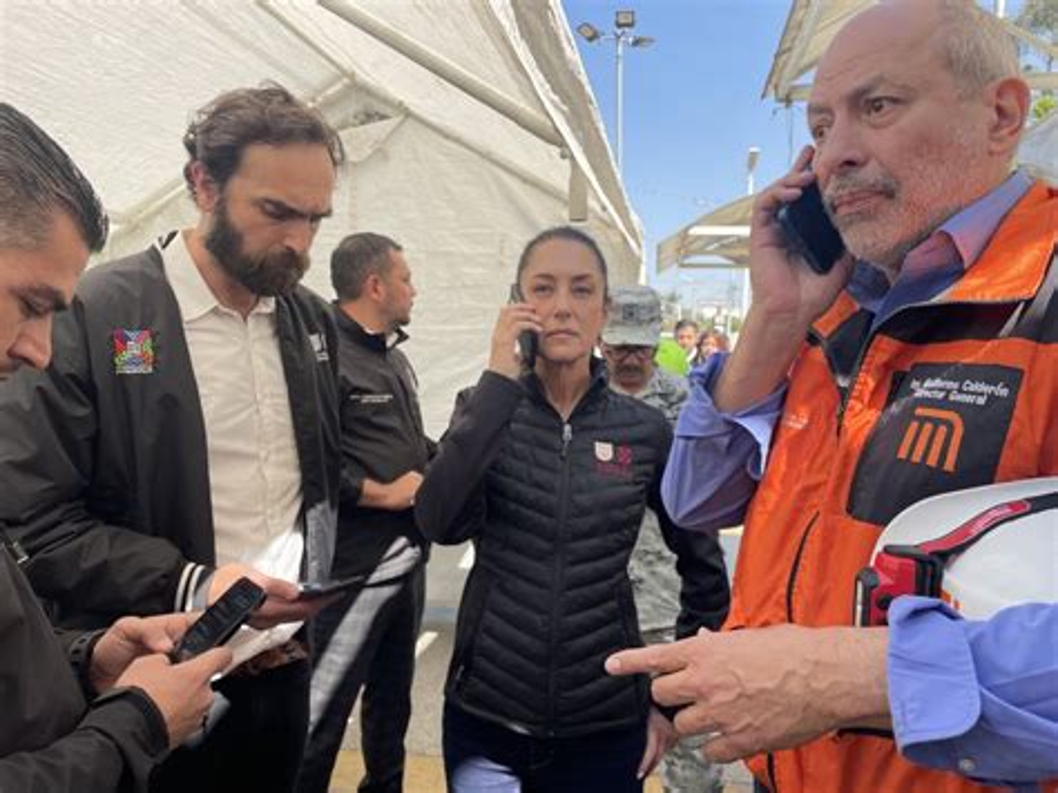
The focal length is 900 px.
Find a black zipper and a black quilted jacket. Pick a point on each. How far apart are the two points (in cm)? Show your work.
Black zipper: at (797, 566), depth ≈ 85.7 cm
Black quilted jacket: at (554, 552), depth ≈ 127.9 cm
Difference in the image plane ≈ 22.8 cm
Depth difference = 127.9 - 85.7 = 42.2 cm
Total distance = √(difference in the image plane² + depth difference²) = √(22.8² + 42.2²) = 48.0 cm
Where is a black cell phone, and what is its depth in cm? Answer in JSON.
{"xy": [811, 231], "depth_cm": 97.4}
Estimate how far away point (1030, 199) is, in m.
0.800
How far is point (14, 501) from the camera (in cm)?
111.5
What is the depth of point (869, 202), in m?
0.863
